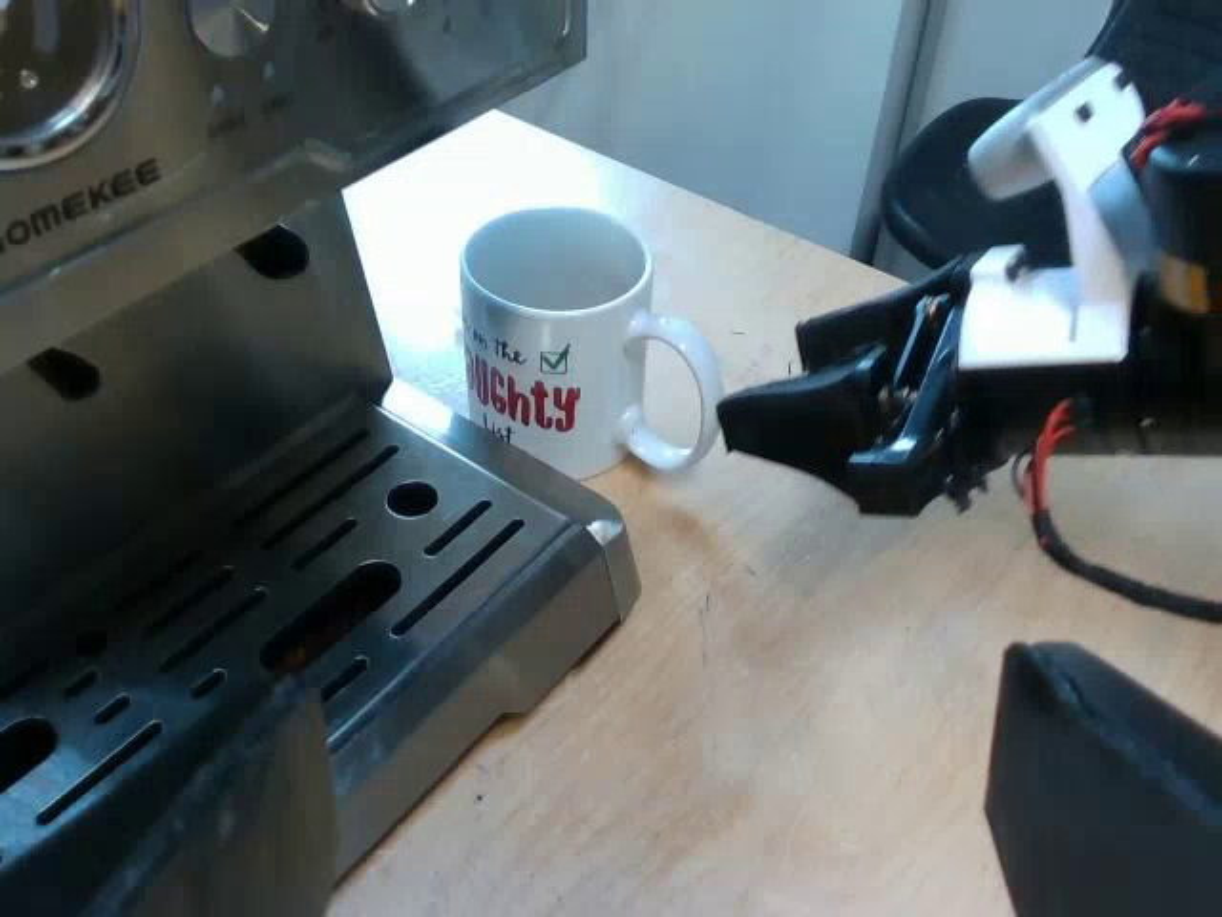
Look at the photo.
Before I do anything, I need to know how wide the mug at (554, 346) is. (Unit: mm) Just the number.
101

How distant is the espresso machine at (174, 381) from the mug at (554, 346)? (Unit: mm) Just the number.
145

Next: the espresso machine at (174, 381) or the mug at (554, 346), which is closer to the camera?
espresso machine

